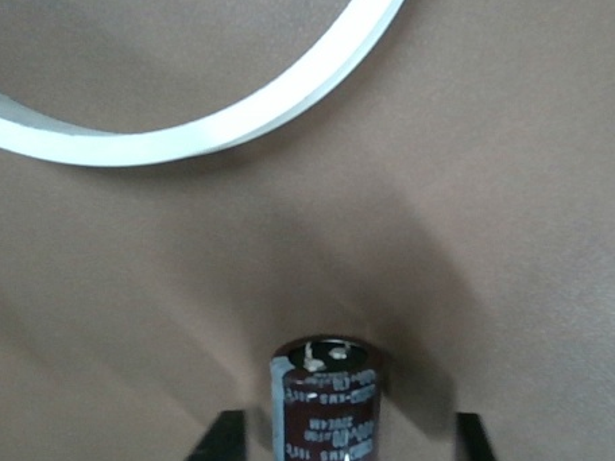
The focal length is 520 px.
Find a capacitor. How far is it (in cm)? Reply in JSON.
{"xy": [327, 433], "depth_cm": 13.4}
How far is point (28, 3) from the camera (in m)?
0.135
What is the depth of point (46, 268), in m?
0.152
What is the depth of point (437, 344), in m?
0.155
